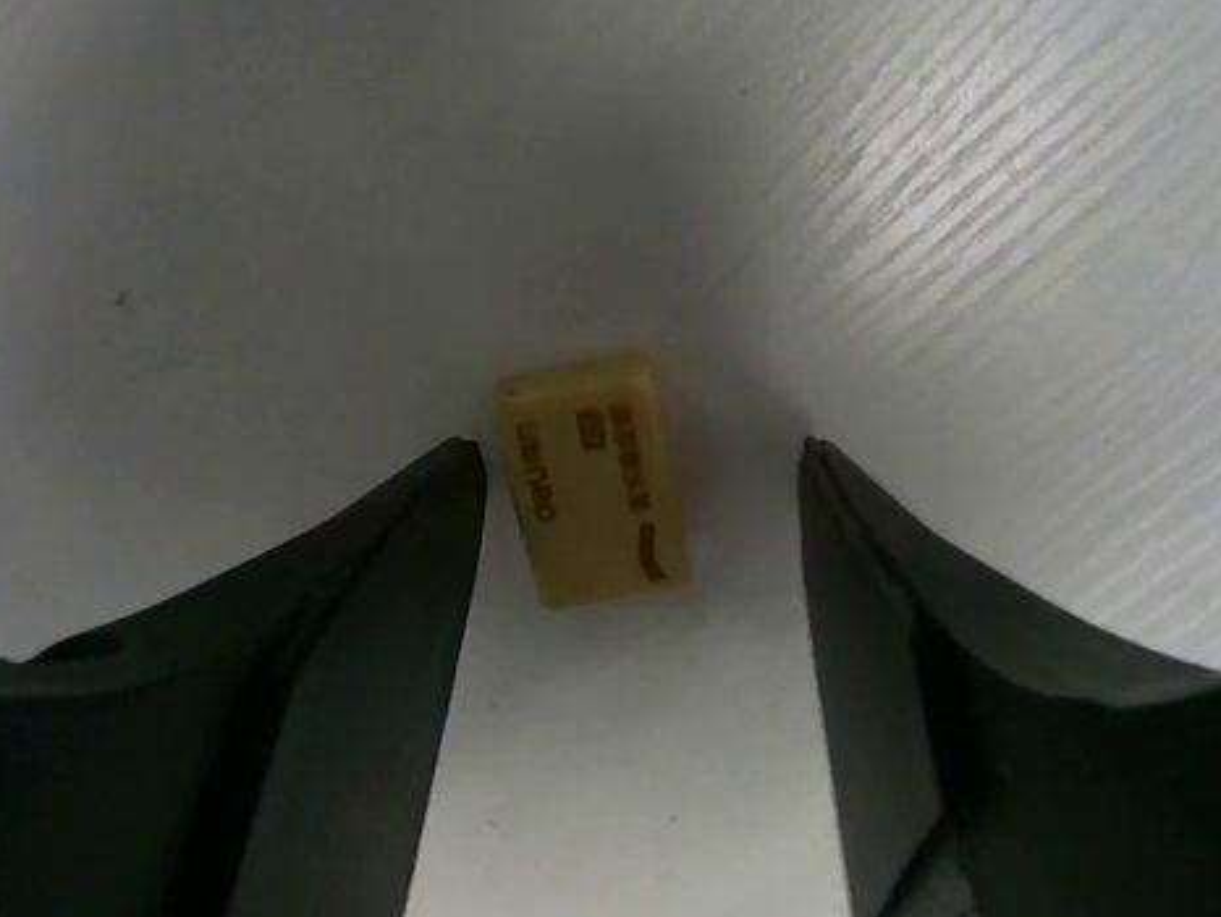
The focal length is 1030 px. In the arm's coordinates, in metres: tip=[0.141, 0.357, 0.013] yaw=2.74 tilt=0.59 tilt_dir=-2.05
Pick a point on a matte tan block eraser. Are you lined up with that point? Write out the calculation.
Matte tan block eraser: pixel (585, 449)
Spot straight below the gripper: (638, 459)
Gap right in the picture ≈ -0.007 m
Gap up in the picture ≈ 0.006 m
Picture right, in the arm's axes = (cos(yaw), sin(yaw)) = (cos(2.74), sin(2.74)) = (-0.920, 0.391)
Picture up, in the arm's axes = (-sin(yaw), cos(yaw)) = (-0.391, -0.920)
Move = gap right × picture right + gap up × picture up = -0.007 × (-0.920, 0.391) + 0.006 × (-0.391, -0.920) = (0.004, -0.008) m
Target = tip + move = (0.141, 0.357) + (0.004, -0.008) = (0.145, 0.349) m
Distance to move = √(0.004² + (-0.008)²) = 0.009 m
Lined up (within 0.02 m)? 0.009 < 0.02, so yes
